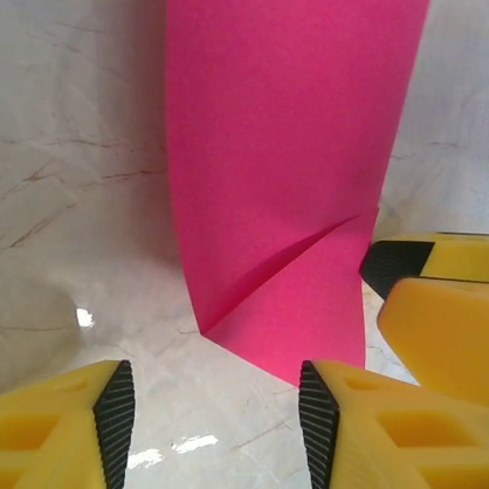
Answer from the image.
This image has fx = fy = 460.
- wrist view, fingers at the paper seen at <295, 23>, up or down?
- In the picture, up.
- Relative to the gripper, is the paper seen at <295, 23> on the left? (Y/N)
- N
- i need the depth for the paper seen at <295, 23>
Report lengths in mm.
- 107 millimetres from the camera.
